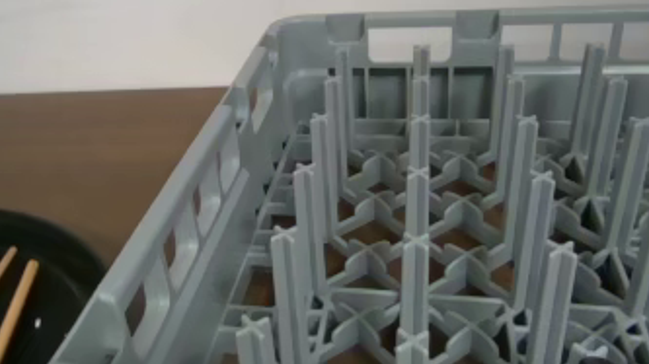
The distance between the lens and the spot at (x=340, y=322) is 32.5 cm.
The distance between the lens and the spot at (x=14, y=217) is 41.0 cm.
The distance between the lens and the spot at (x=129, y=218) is 44.2 cm.
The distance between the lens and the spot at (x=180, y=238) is 27.7 cm.
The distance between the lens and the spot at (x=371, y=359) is 30.6 cm.
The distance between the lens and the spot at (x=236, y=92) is 37.3 cm.
